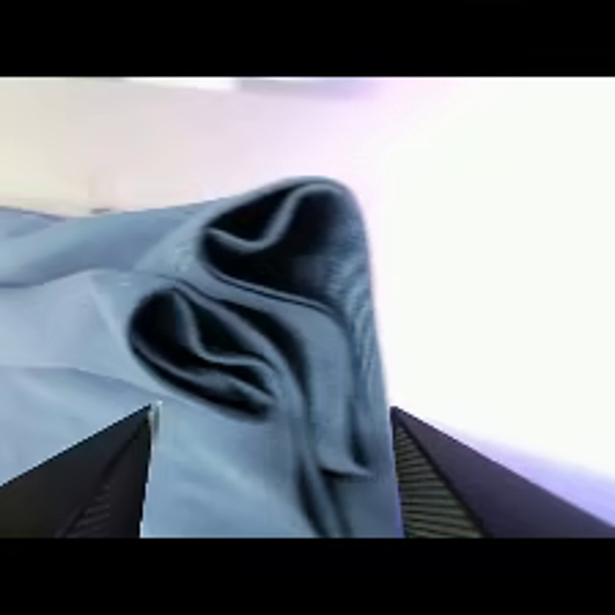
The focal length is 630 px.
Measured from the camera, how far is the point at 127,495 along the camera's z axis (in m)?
0.17

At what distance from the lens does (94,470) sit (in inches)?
5.82

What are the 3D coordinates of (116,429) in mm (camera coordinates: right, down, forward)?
(-41, 24, 173)

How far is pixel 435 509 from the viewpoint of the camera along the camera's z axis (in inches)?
6.30

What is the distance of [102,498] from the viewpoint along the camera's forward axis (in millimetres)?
151

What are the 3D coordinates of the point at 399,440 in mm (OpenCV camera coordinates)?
(39, 29, 183)

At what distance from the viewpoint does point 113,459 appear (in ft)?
0.52

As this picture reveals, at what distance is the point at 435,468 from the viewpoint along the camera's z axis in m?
0.16

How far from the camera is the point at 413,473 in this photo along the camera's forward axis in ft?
0.57

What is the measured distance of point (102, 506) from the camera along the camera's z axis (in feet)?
0.50

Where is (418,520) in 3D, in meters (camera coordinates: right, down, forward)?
(0.041, 0.049, 0.172)

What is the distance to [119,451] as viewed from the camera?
0.529 ft
